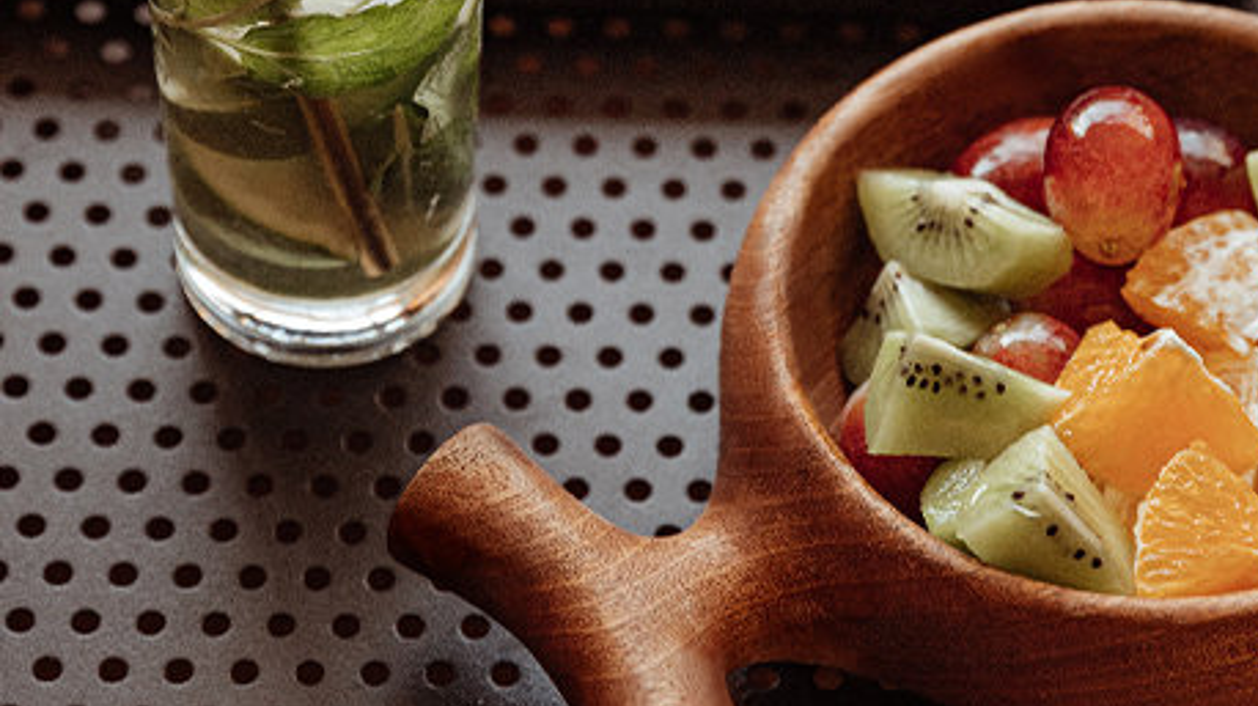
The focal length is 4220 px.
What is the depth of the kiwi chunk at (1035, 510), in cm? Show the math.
Opposite edges: (956, 532), (1126, 533)
True size ≈ 2.6 cm
Size in pixels = √((1126 − 956)² + (533 − 532)²) = 170 px
Depth = focal length × true size ÷ size in pixels = 4220 × 2.6 ÷ 170 = 64.5 cm
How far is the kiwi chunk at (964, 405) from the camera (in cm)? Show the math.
Opposite edges: (864, 396), (1066, 396)
True size ≈ 3.1 cm
Size in pixels = 1066 − 864 = 202 px
Depth = focal length × true size ÷ size in pixels = 4220 × 3.1 ÷ 202 = 64.8 cm
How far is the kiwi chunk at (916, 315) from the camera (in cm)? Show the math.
Opposite edges: (880, 270), (1003, 319)
True size ≈ 2.1 cm
Size in pixels = √((1003 − 880)² + (319 − 270)²) = 132 px
Depth = focal length × true size ÷ size in pixels = 4220 × 2.1 ÷ 132 = 67.1 cm
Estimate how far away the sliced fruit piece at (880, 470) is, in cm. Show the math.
Opposite edges: (859, 388), (917, 521)
True size ≈ 2.3 cm
Size in pixels = √((917 − 859)² + (521 − 388)²) = 145 px
Depth = focal length × true size ÷ size in pixels = 4220 × 2.3 ÷ 145 = 66.9 cm
